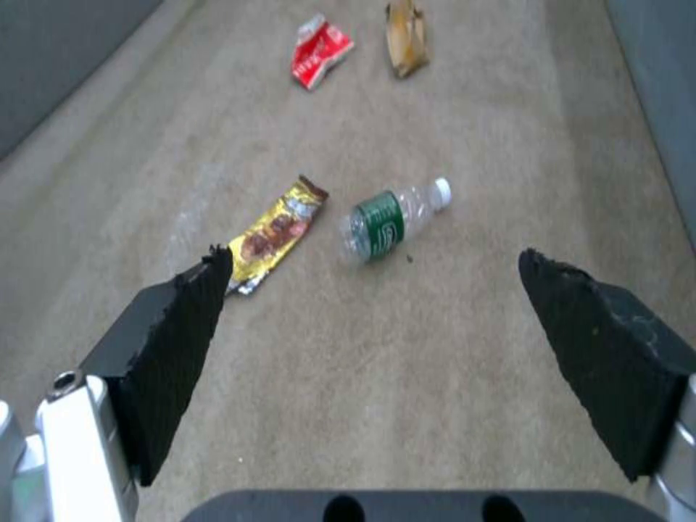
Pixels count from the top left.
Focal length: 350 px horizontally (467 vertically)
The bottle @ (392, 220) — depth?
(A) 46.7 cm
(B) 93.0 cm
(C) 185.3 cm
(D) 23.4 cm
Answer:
A
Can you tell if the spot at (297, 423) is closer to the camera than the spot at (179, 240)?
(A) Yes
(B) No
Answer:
A
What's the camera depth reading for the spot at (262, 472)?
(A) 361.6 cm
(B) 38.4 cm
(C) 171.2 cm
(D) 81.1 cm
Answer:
B
